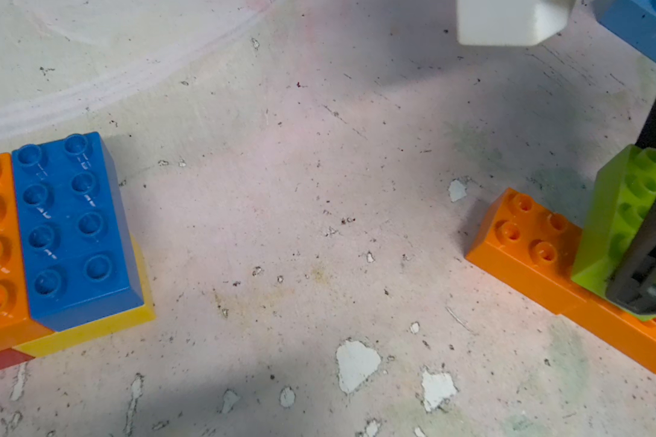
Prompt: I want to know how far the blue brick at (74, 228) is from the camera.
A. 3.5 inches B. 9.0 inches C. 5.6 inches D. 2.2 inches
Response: C. 5.6 inches

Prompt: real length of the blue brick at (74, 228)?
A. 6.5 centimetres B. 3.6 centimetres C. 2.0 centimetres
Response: A. 6.5 centimetres

